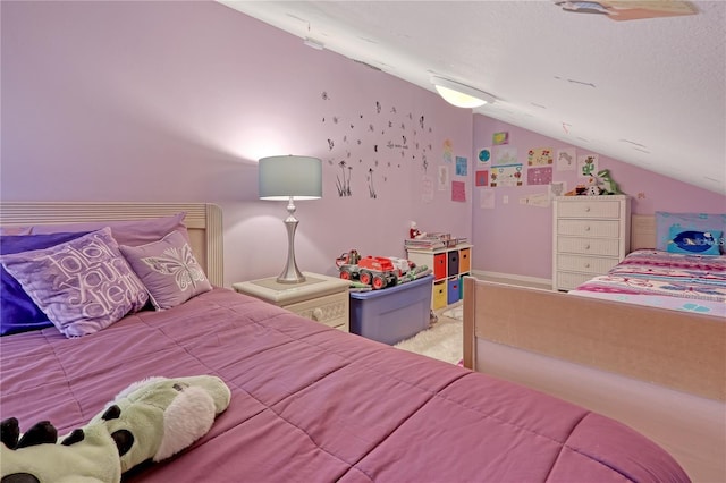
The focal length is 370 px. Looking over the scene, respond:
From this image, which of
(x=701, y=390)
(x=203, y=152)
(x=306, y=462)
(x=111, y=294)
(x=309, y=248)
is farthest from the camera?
(x=309, y=248)

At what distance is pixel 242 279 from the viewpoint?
2.37 metres

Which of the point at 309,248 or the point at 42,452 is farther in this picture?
the point at 309,248

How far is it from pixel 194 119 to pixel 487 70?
1.57m

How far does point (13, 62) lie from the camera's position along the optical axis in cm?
155

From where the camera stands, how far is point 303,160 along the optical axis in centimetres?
208

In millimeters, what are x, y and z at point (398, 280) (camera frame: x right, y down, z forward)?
(250, 274, 2600)

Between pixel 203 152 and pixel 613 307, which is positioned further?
pixel 203 152

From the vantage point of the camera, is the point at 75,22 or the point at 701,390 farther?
the point at 75,22

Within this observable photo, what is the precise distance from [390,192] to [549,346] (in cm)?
236

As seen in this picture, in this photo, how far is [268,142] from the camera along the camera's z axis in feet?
8.03

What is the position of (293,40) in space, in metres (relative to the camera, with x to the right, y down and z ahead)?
(-0.48, -1.39, 2.55)

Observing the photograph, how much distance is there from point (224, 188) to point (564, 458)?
214 centimetres

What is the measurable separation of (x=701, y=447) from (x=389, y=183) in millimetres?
2708

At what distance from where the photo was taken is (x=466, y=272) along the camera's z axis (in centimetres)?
380

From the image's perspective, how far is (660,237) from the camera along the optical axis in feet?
11.0

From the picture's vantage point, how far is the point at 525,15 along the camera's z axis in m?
0.88

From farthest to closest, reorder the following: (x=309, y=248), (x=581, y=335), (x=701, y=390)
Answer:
1. (x=309, y=248)
2. (x=581, y=335)
3. (x=701, y=390)

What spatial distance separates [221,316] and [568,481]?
1.14 metres

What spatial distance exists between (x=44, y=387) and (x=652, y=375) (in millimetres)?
1530

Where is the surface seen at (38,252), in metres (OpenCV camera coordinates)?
(-1.12, 0.04, 1.28)

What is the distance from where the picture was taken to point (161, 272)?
4.99ft

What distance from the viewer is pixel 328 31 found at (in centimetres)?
220
